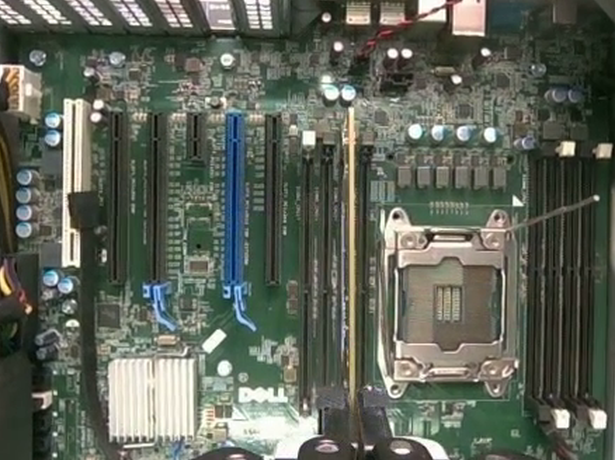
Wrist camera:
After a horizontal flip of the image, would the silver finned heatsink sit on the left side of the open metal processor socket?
no

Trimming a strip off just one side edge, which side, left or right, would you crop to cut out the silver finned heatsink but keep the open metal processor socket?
left

